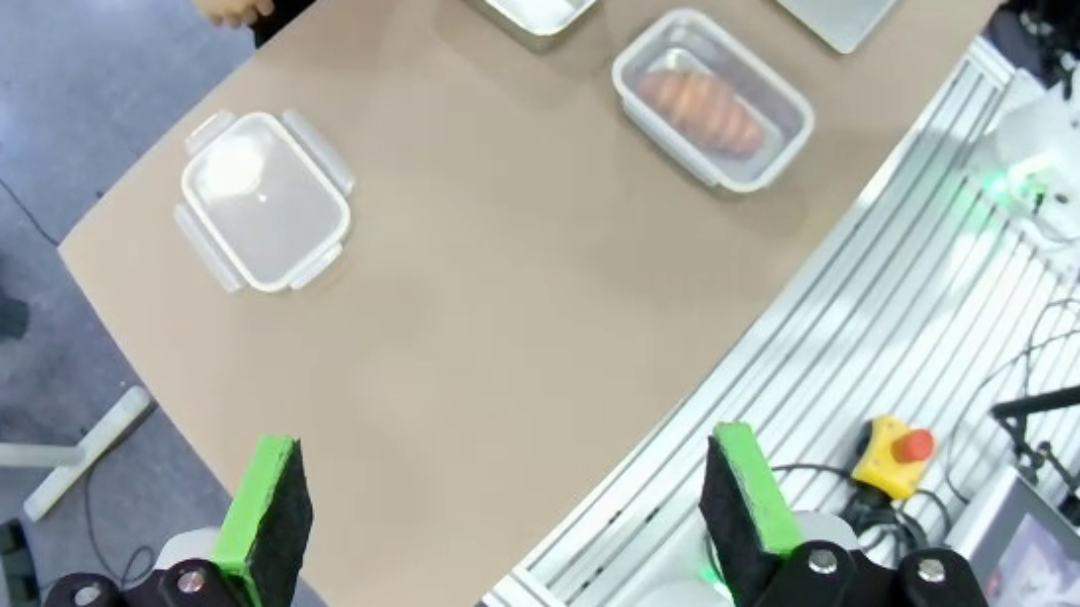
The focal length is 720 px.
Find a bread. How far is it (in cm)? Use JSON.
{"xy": [695, 101], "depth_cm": 71.6}
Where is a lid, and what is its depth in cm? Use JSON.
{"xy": [264, 200], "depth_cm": 72.6}
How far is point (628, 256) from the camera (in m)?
0.70
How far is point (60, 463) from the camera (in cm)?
139.6
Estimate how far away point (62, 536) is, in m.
1.48
